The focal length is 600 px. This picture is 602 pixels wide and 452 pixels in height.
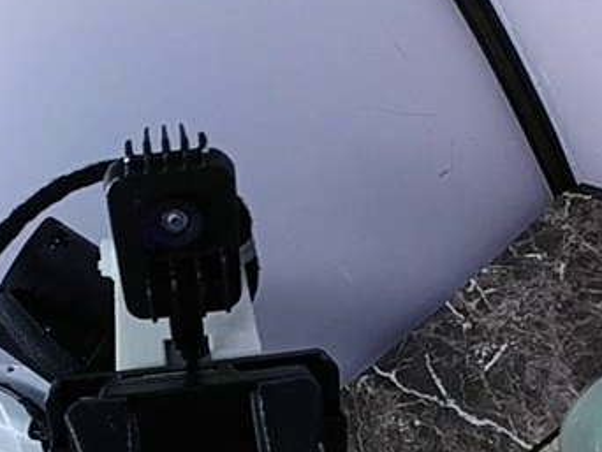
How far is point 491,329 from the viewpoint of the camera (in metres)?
0.646

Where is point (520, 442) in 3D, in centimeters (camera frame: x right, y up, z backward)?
(20.5, -19.3, -50.5)

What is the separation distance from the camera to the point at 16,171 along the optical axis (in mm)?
582

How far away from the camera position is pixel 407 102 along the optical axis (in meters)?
0.714

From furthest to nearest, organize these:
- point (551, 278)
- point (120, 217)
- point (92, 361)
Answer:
point (551, 278) > point (92, 361) > point (120, 217)

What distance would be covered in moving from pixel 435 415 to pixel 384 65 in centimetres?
39.7

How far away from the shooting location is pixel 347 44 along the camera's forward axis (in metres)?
0.674

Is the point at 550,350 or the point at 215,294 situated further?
the point at 550,350

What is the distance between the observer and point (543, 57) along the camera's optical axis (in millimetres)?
683

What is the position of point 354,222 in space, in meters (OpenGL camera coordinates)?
(0.064, 0.004, -0.723)

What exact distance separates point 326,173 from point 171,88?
20.2 cm

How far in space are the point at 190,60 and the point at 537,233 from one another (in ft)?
1.528

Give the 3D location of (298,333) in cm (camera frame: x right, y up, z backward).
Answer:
(-0.2, -13.0, -72.8)

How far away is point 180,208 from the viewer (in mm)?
163

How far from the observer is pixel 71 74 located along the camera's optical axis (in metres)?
0.581

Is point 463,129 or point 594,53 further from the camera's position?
point 463,129

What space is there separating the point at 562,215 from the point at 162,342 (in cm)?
65.2

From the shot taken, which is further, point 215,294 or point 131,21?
point 131,21

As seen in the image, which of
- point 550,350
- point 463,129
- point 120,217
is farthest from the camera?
point 463,129

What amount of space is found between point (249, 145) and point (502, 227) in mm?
372

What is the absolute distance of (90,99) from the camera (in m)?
0.593

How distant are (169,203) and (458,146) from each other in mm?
642

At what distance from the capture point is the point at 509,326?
0.632 metres
